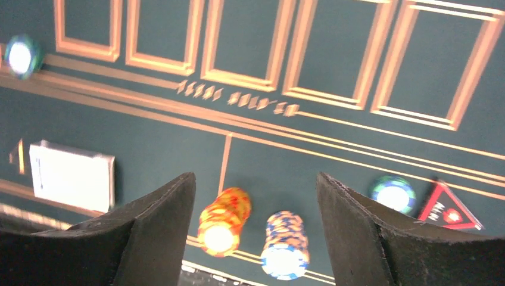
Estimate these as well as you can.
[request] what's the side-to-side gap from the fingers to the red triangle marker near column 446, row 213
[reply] Right 19.9 centimeters.
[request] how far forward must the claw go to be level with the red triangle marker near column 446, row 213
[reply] 4.9 centimeters.
